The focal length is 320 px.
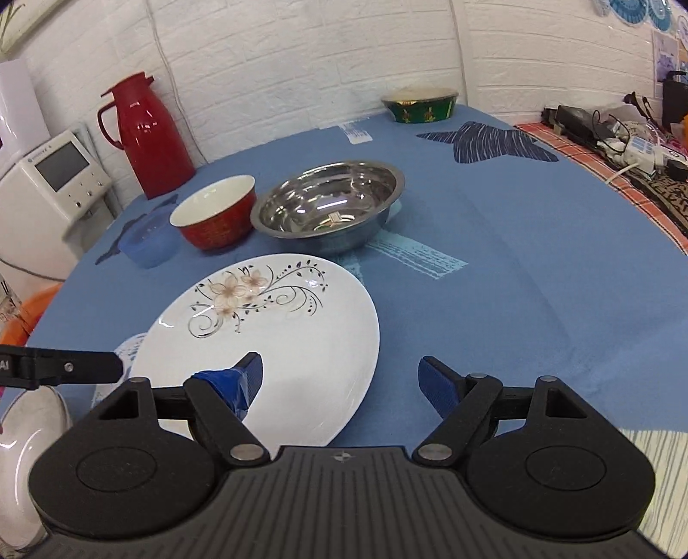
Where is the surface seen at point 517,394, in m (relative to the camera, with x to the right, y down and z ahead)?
(0.051, 0.033, 0.080)

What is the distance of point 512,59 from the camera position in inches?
23.04

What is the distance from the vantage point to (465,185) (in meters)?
0.34

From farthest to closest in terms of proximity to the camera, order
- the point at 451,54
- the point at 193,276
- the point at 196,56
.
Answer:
the point at 451,54 → the point at 196,56 → the point at 193,276

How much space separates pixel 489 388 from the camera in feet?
0.27

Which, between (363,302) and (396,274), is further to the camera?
(396,274)

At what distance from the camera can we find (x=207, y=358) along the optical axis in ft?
0.73

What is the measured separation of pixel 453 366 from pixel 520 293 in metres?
0.08

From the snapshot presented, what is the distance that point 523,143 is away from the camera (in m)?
0.41

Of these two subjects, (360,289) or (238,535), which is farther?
(360,289)

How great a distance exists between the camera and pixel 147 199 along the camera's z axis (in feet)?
2.09

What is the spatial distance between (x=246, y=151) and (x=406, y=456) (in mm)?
756

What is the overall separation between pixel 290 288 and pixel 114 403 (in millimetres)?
185

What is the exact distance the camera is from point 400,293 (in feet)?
0.78

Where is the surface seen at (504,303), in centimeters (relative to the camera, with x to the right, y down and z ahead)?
(11.2, 1.6, 20.5)

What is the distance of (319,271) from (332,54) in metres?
0.61

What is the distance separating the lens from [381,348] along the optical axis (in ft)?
0.67

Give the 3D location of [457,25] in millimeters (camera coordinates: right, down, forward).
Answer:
(265, -595, 535)

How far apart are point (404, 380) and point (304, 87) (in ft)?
2.23

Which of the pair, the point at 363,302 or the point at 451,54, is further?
the point at 451,54

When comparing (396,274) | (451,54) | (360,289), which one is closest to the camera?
(360,289)

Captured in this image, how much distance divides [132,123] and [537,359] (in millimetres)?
790

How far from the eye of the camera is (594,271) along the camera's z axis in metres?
0.20
